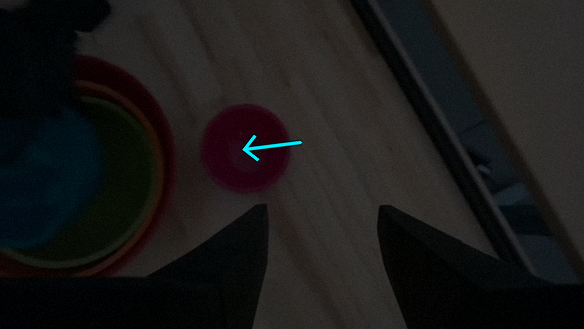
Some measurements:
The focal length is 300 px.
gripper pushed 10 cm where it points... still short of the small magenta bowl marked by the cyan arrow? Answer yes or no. yes
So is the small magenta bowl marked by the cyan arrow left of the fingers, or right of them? left
